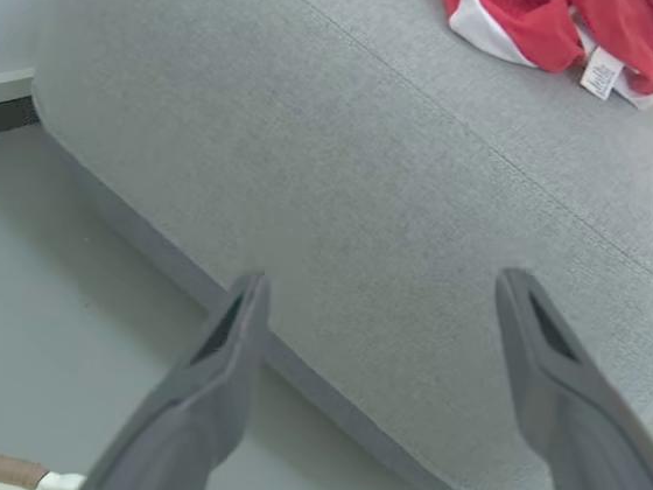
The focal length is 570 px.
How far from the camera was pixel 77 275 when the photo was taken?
0.541 m

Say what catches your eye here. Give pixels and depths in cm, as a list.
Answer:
- seat (355, 120): 36.8 cm

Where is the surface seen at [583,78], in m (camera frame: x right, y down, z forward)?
(0.191, -0.124, 0.408)

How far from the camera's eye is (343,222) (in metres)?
0.383

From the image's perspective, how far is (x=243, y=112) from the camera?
1.294ft

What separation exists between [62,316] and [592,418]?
20.00 inches

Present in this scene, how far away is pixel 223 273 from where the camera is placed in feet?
1.501

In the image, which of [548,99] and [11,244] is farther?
[11,244]

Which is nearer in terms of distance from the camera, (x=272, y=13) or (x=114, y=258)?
(x=272, y=13)

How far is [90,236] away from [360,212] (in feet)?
1.068

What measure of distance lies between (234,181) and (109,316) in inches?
7.96

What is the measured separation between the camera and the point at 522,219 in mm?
343

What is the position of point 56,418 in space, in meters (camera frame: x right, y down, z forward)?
(-0.206, 0.133, 0.442)

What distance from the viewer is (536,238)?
341mm

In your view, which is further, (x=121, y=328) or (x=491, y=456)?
(x=121, y=328)

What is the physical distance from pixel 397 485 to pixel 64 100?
0.443 metres

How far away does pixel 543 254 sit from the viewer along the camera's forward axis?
34.0cm

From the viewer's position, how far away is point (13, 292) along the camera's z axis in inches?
19.79
